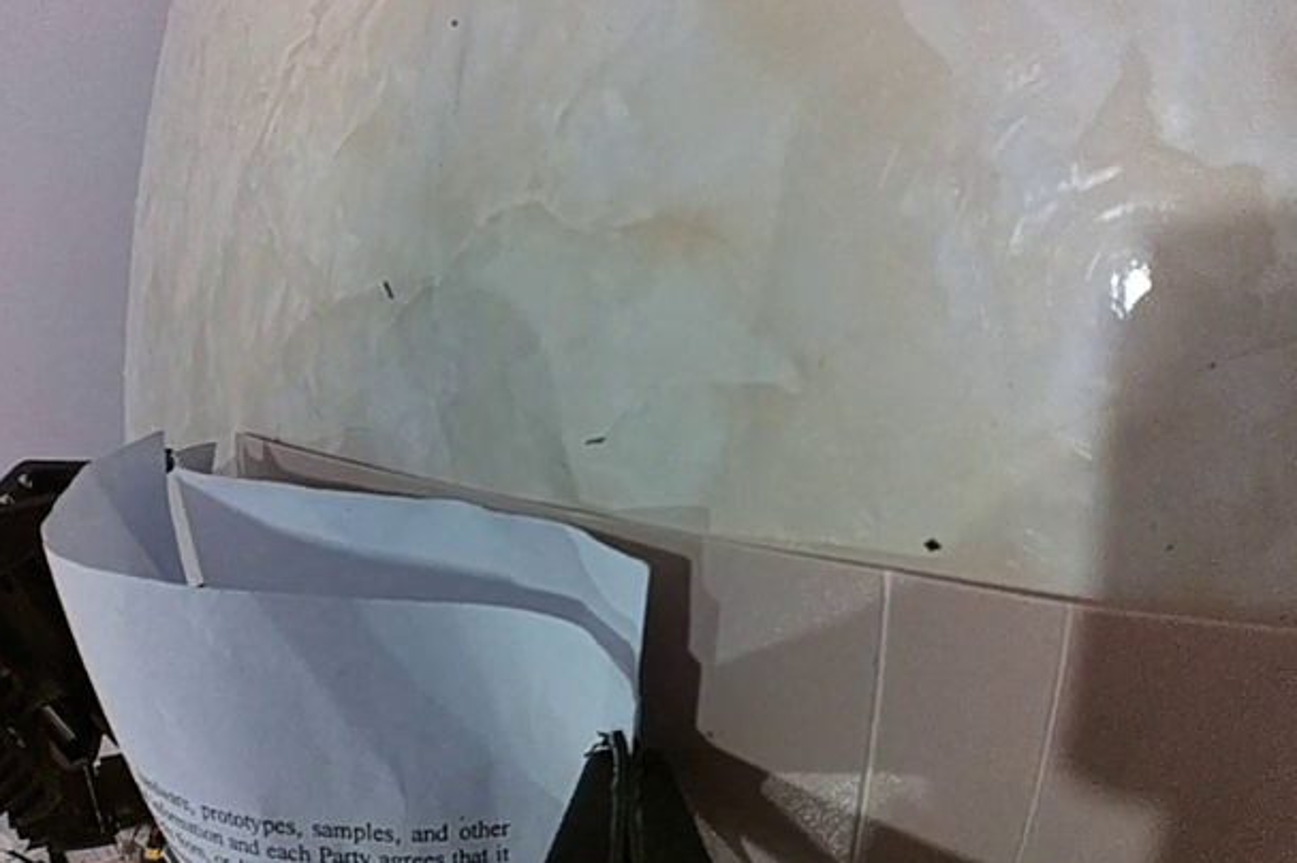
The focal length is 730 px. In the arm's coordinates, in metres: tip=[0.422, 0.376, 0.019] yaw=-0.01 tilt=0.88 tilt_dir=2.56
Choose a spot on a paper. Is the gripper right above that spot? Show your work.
Paper: pixel (360, 716)
Spot straight below the gripper: (642, 770)
Gap right in the picture: about -0.033 m
Gap up in the picture: about 0.006 m
Picture right, in the arm's axes = (cos(yaw), sin(yaw)) = (cos(-0.01), sin(-0.01)) = (1.000, -0.010)
Picture up, in the arm's axes = (-sin(yaw), cos(yaw)) = (0.010, 1.000)
Move = gap right * picture right + gap up * picture up = -0.033 * (1.000, -0.010) + 0.006 * (0.010, 1.000) = (-0.033, 0.006) m
New position = tip + move = (0.422, 0.376) + (-0.033, 0.006) = (0.389, 0.382) m
Distance to move = sqrt((-0.033)^2 + 0.006^2) = 0.034 m
Lined up (within 0.02 m)? 0.034 >= 0.02, so no
